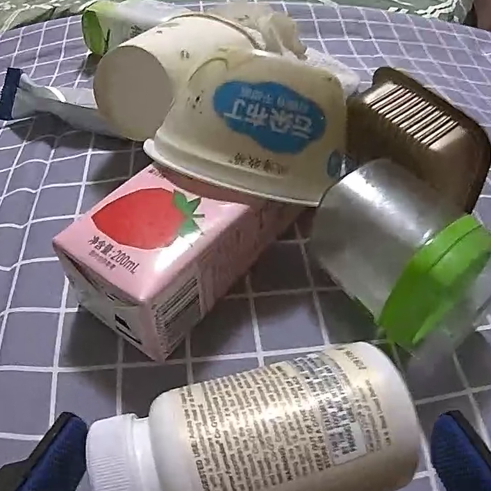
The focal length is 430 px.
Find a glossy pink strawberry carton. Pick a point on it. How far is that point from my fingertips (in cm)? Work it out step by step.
Where the fingertips would meet: at (253, 414), depth ~ 13.1 cm
Glossy pink strawberry carton: at (162, 255), depth ~ 13.4 cm
Ahead = object depth - fingertip depth = 13.4 - 13.1 = 0.3 cm
Right of the fingertips ~ -2.9 cm
Down from the fingertips ~ -5.0 cm
Straight-line distance = sqrt(ahead**2 + right**2 + down**2) = sqrt(0.3**2 + (-2.9)**2 + (-5.0)**2) = 5.8 cm
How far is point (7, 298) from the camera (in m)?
0.169
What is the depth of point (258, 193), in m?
0.152
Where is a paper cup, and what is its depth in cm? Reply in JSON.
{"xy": [155, 67], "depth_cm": 17.8}
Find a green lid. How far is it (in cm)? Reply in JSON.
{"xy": [437, 283], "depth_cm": 12.9}
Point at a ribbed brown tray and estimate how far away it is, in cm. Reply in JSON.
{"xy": [426, 130], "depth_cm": 15.4}
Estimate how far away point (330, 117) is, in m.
0.155
